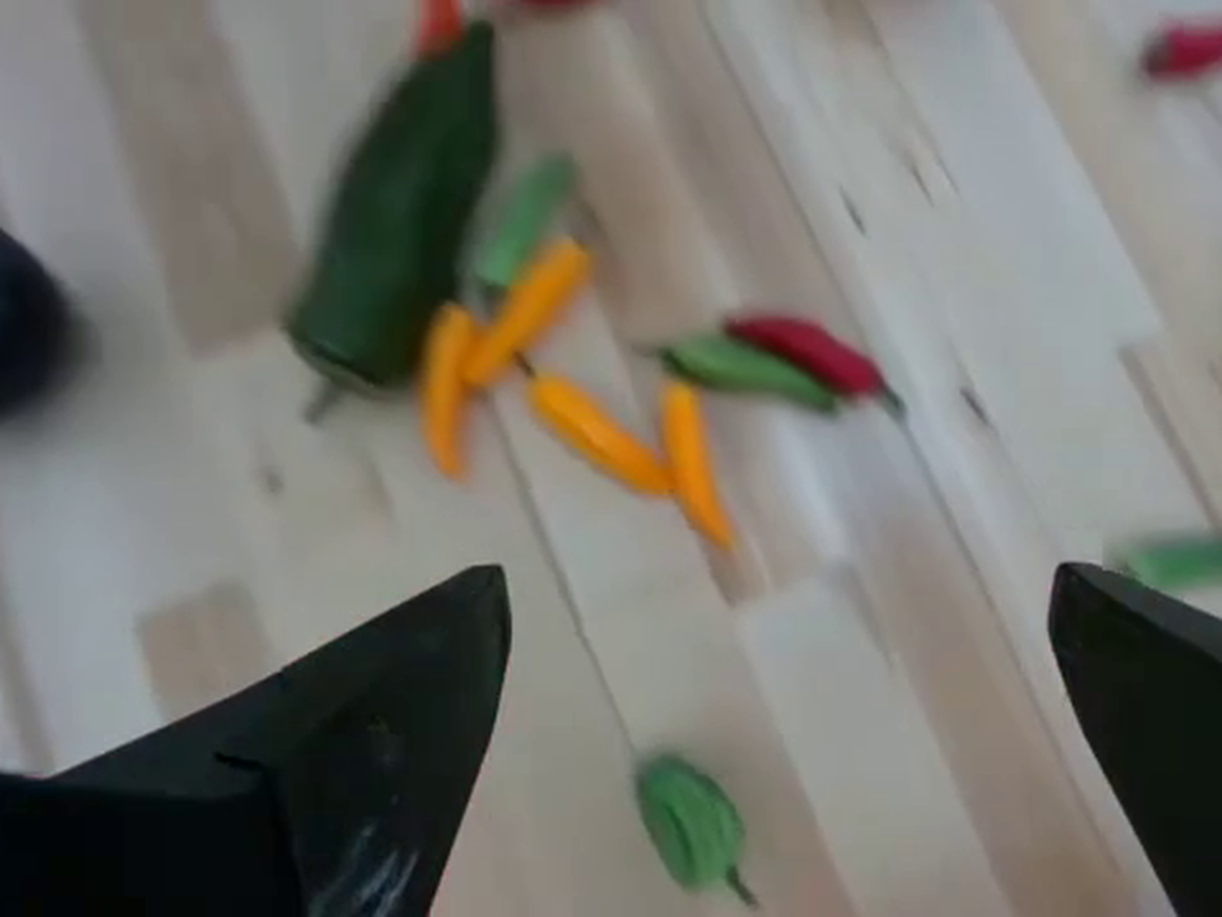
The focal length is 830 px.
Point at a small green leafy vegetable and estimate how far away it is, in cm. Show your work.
Pixel: (686, 811)
Edge pixels: (659, 854), (736, 815)
Span in the image = sqrt((736 - 659)**2 + (854 - 815)**2) = 86 px
Physical span ~ 2.5 cm
Distance = focal length * physical span / span in the image = 830 * 2.5 / 86 = 24.1 cm
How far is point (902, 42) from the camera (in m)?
0.29
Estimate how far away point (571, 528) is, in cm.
26.7
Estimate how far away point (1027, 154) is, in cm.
28.8
